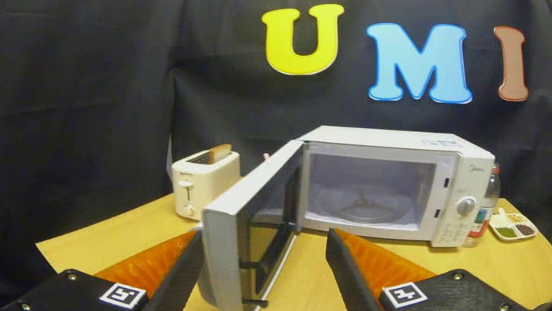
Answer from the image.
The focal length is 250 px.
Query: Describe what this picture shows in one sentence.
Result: Two orange and black gripper fingers reach over a wooden table holding an open white microwave, a toaster with bread in it, a bottle and a small divided dish, with colourful letters on a black backdrop behind.
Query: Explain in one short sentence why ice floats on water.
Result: Ice floats because it is less dense than liquid water.
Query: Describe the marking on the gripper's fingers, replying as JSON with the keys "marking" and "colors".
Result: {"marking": "square fiducial tag", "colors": ["black", "white"]}
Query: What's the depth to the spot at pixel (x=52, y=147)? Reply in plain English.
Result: It's roughly 57.2 cm from the lens.
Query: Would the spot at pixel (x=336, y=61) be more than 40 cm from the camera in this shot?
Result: Yes
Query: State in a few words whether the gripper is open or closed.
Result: It is open.
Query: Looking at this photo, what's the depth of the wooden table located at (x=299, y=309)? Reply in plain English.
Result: Looks like 30.7 cm.
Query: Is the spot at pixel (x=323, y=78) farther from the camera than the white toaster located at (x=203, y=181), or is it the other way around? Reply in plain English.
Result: Farther: the spot at pixel (x=323, y=78)
